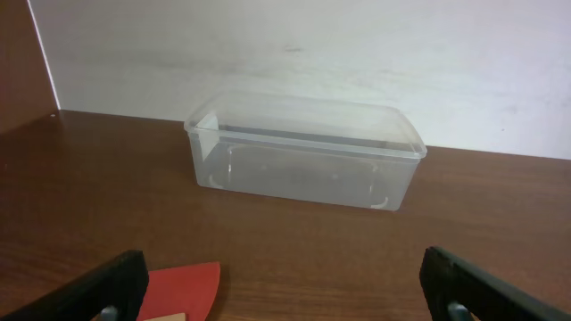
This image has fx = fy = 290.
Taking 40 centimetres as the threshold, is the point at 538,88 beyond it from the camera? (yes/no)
Yes
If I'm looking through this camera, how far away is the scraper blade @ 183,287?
About 27 centimetres
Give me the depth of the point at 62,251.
About 31 centimetres
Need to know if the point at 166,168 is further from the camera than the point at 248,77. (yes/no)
No
